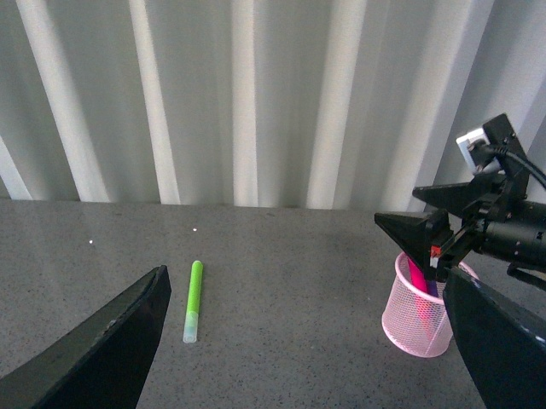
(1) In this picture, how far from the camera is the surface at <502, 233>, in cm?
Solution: 26.6 centimeters from the camera.
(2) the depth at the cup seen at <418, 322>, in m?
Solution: Roughly 0.371 meters.
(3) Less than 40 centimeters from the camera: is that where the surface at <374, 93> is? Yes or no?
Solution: no
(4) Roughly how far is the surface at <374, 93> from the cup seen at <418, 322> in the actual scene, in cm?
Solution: approx 38.7 centimeters
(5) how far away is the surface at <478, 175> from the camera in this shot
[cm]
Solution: About 28.0 centimeters from the camera.
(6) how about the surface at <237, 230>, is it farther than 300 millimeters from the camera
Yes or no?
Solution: yes
